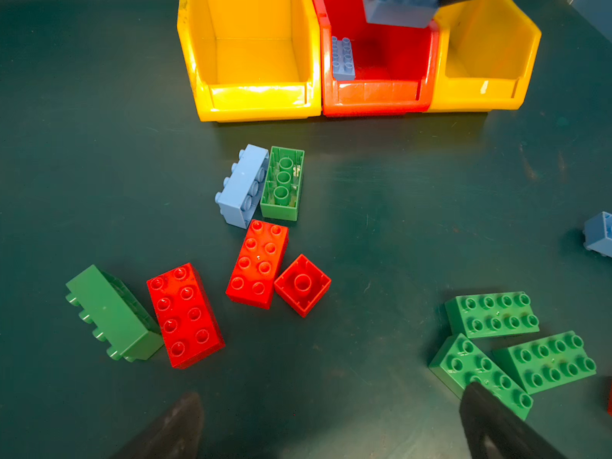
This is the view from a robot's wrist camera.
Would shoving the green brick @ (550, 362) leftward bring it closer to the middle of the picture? yes
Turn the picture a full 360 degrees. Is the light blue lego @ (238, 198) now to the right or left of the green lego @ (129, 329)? right
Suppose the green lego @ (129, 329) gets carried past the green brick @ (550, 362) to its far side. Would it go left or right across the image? right
